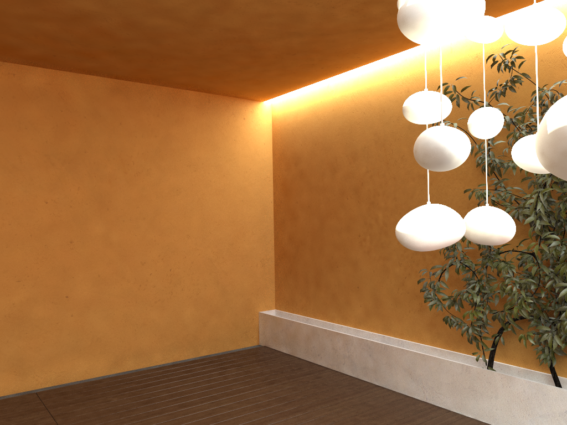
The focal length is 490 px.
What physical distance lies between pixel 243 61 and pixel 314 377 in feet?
10.0

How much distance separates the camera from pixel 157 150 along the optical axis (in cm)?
529

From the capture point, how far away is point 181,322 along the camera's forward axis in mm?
5409

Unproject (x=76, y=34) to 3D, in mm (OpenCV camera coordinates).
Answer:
(-1606, -1386, 3812)

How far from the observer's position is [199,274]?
5552mm

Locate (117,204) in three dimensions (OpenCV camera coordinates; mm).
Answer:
(-1700, -82, 5016)

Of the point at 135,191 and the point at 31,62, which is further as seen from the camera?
the point at 135,191

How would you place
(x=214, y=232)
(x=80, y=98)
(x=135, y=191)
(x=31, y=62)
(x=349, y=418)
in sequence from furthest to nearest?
(x=214, y=232) → (x=135, y=191) → (x=80, y=98) → (x=31, y=62) → (x=349, y=418)

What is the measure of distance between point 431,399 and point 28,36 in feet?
14.2

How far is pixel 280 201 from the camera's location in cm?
606

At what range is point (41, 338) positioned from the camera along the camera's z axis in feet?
15.0

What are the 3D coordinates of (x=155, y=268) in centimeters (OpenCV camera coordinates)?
(-137, 60, 524)

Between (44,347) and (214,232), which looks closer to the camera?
(44,347)

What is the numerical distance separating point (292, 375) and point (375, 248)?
4.84ft

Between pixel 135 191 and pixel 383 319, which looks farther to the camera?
pixel 135 191

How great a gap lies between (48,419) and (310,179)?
3411mm

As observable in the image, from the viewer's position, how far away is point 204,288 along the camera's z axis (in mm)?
5586

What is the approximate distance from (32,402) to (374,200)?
11.6 feet

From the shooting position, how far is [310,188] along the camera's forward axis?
18.4ft

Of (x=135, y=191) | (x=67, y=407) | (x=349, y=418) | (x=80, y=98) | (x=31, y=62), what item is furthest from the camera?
(x=135, y=191)

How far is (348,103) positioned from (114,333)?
3.35 meters

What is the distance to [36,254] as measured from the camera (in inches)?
180

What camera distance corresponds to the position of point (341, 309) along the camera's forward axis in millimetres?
5196
